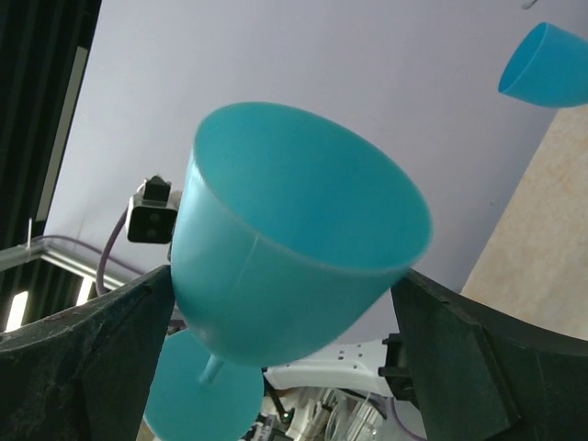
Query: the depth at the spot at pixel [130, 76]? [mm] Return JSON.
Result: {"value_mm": 782}
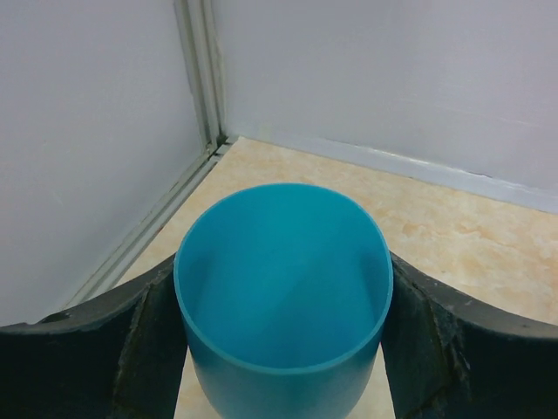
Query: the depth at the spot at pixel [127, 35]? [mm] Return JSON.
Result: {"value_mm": 352}
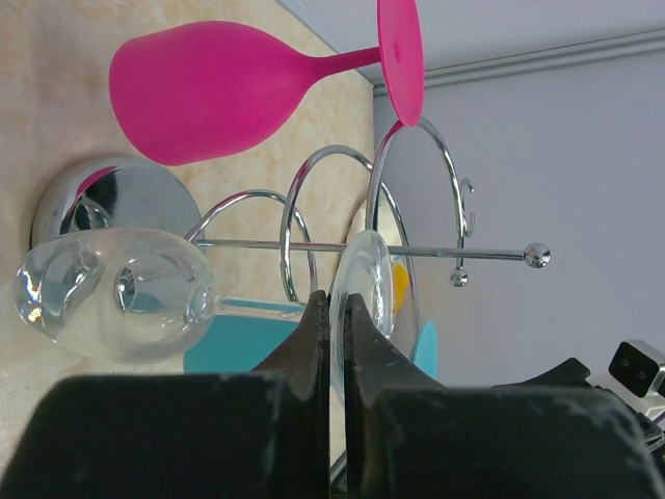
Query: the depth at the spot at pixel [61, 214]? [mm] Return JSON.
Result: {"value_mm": 266}
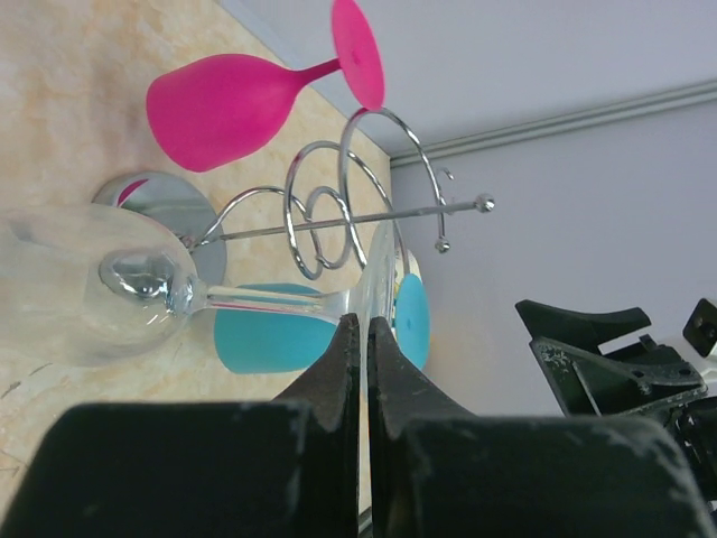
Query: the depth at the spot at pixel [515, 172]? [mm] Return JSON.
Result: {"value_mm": 947}
